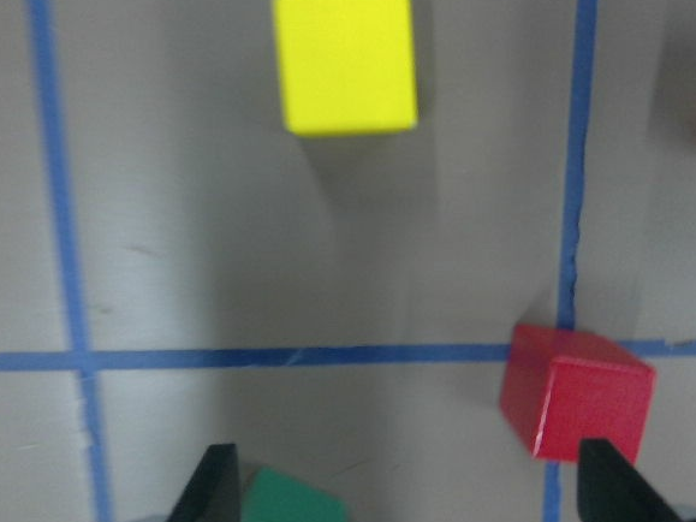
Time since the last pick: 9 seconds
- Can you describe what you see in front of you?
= I see a pale surface marked with crossing blue lines, with a yellow block, a red block and part of a green object on it, and dark gripper fingers at the bottom edge.
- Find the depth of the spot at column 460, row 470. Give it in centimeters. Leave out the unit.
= 33.2
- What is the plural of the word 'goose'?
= Geese
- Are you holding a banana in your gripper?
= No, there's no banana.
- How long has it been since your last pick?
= 9 seconds
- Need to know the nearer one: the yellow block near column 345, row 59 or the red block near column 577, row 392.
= yellow block
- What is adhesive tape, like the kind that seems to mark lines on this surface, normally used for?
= Sticking or marking things
